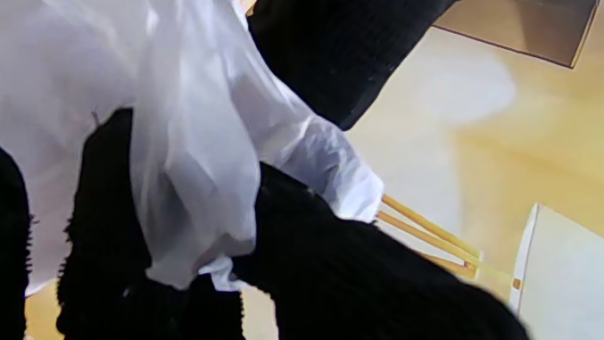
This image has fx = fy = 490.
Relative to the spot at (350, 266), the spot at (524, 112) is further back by 57.5 centimeters.
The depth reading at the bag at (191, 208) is 8.5 centimeters.
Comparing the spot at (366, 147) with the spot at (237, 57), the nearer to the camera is the spot at (237, 57).
